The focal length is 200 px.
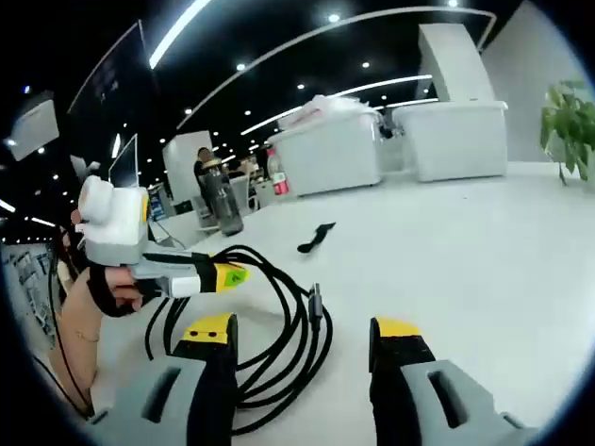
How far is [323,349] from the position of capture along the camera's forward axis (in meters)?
0.123

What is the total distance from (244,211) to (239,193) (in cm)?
25.5

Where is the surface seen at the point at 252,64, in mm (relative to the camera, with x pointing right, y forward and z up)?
(-788, 2463, 2606)

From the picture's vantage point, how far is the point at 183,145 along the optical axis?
4.397m

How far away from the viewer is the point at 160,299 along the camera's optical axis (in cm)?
26.5

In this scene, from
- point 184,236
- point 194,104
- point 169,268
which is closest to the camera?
point 169,268

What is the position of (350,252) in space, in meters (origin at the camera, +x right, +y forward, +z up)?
(0.073, 0.270, -0.041)

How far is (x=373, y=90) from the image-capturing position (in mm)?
4080

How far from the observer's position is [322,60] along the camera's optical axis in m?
2.936

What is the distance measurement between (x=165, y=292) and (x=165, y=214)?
6.072 meters

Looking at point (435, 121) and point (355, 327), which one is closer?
point (355, 327)

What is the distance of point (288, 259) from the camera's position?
30.3 centimetres

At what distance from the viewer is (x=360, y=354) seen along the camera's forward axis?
115 millimetres

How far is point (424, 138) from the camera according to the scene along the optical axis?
0.456 m

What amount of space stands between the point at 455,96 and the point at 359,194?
2490 millimetres

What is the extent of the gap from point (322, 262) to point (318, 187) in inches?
21.28

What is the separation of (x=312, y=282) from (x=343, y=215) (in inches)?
9.74

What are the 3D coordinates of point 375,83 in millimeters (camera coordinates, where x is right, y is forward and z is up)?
(1899, 3792, 3489)

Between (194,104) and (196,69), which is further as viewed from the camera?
(194,104)

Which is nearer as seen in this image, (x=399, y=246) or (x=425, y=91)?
(x=399, y=246)

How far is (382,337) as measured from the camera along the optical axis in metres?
0.075

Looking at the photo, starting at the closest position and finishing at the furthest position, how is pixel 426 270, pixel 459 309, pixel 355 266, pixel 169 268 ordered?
pixel 459 309, pixel 169 268, pixel 426 270, pixel 355 266

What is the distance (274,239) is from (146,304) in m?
0.293
